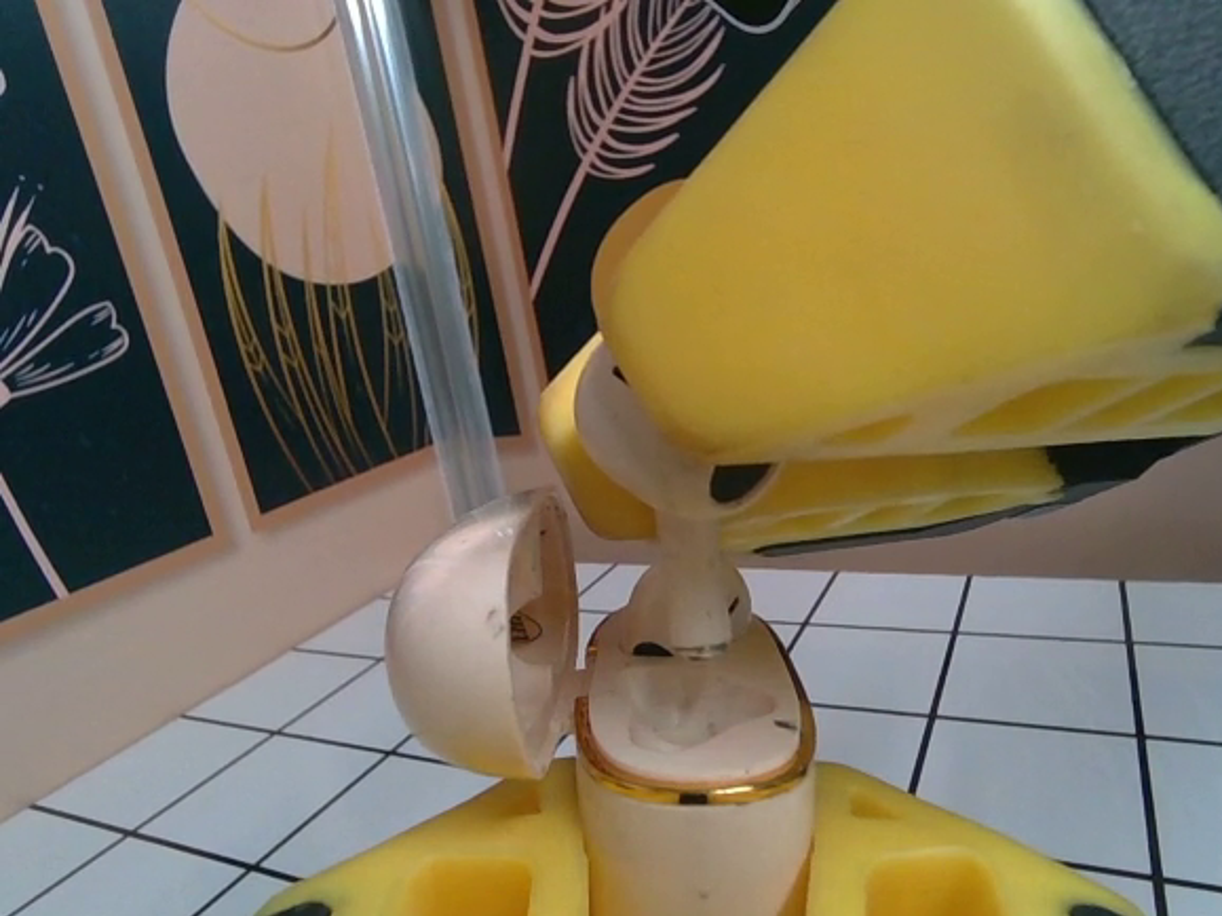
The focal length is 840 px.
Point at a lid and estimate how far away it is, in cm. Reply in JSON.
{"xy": [480, 634], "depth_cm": 6.7}
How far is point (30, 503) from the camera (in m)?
0.505
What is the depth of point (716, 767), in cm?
6.8
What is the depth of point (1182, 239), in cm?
4.9
